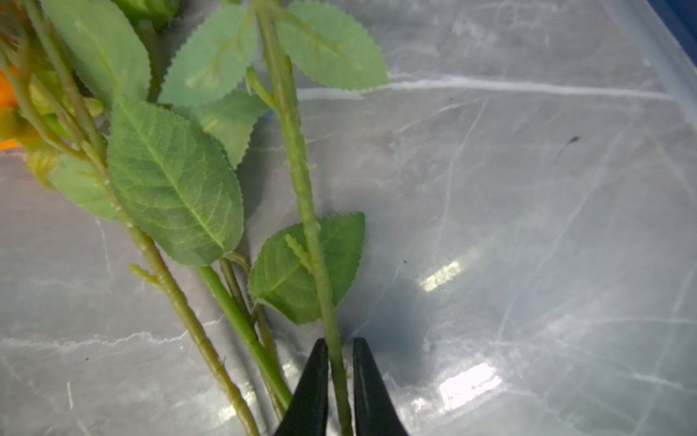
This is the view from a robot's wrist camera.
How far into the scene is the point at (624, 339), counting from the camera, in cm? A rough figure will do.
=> 9
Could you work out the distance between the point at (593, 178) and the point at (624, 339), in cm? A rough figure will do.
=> 6
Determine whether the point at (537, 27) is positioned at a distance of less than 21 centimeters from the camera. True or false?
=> true
